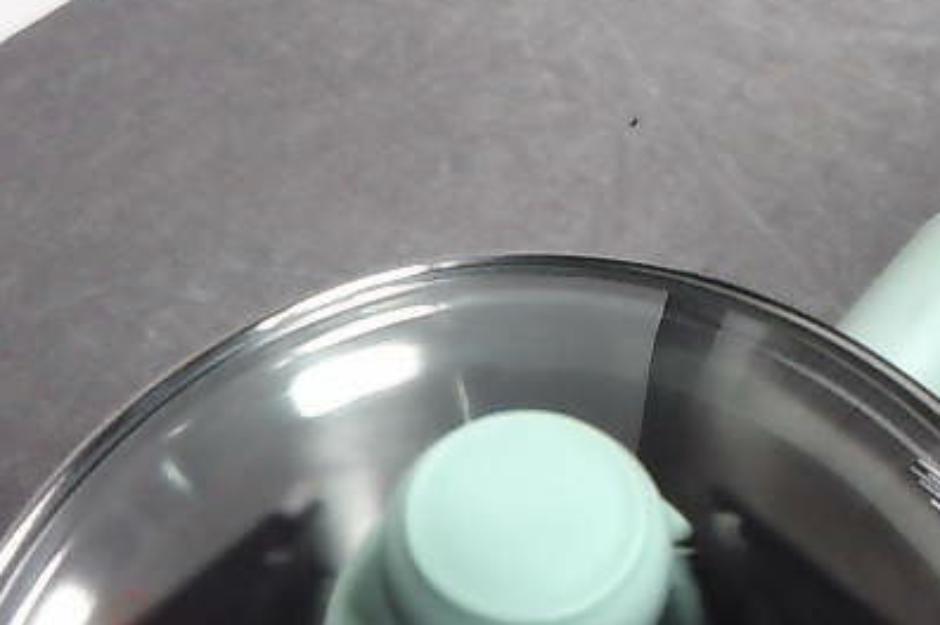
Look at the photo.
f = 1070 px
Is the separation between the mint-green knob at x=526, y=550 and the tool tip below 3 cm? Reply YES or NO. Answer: YES.
